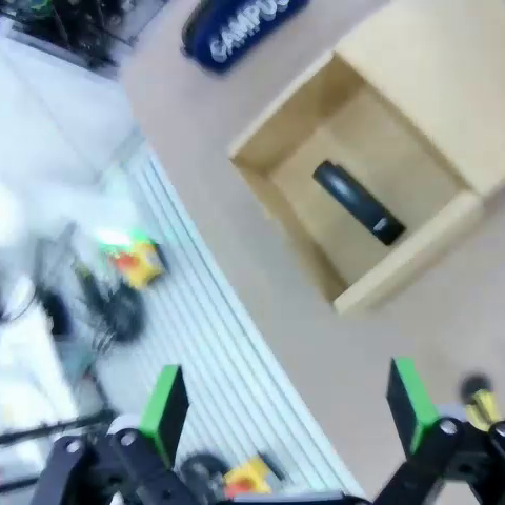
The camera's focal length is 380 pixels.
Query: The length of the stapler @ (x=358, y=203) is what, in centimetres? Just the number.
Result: 12.0
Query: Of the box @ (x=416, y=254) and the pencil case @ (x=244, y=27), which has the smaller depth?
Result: box
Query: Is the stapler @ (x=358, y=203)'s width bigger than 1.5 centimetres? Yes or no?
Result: yes
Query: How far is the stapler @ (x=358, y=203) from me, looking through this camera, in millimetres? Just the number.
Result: 414
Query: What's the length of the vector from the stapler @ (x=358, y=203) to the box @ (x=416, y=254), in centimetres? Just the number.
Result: 9.9
